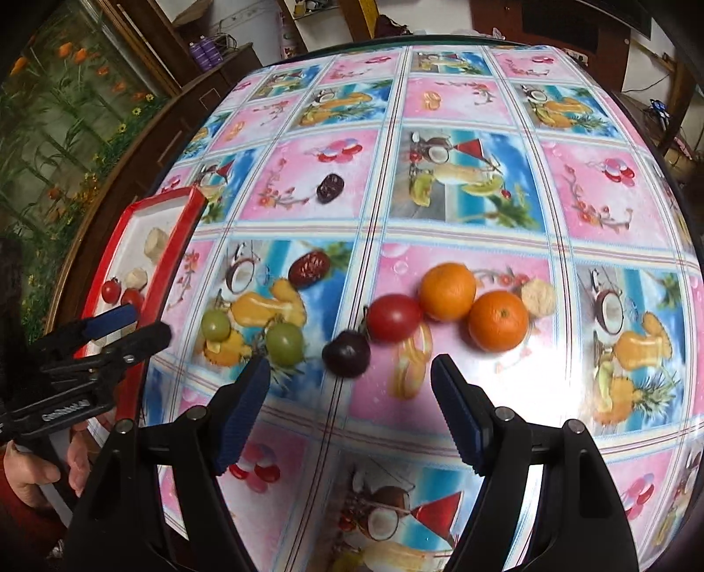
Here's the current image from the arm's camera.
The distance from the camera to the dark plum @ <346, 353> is 15 centimeters.
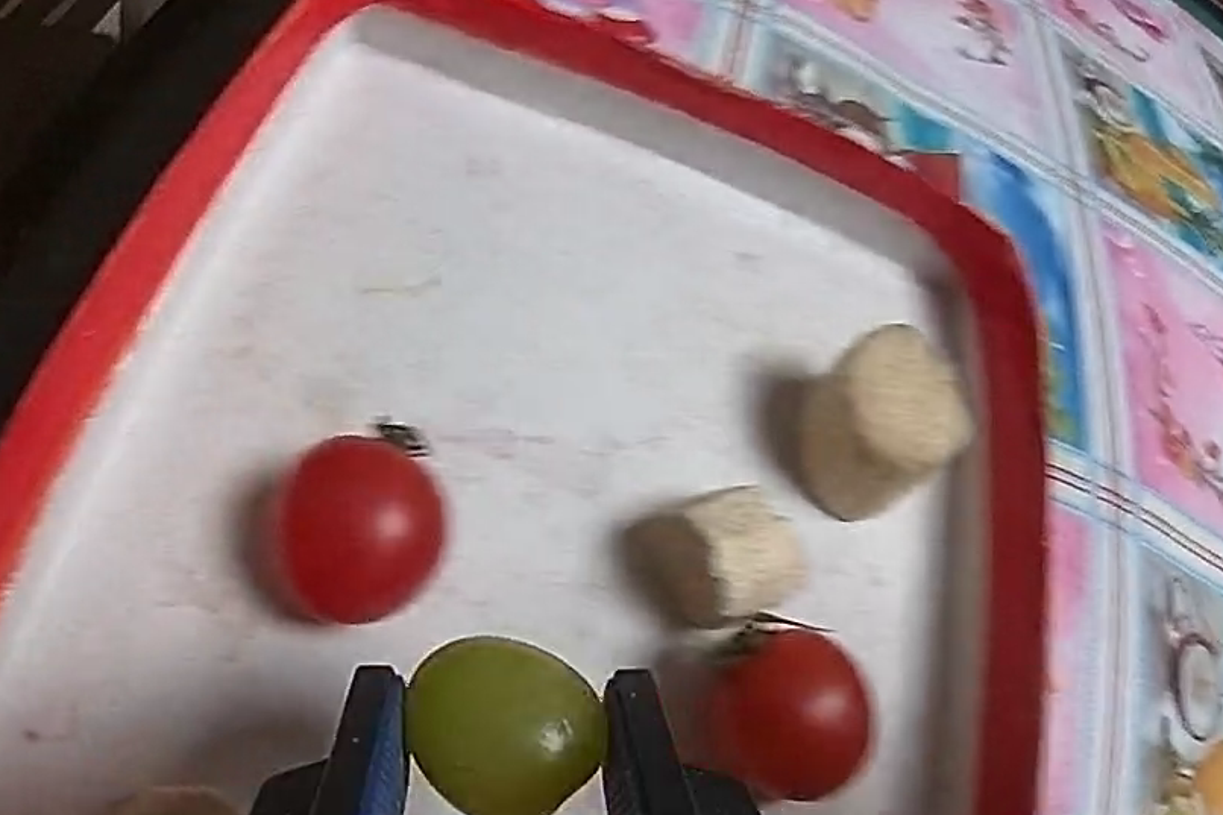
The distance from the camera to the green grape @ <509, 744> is 11 centimeters.
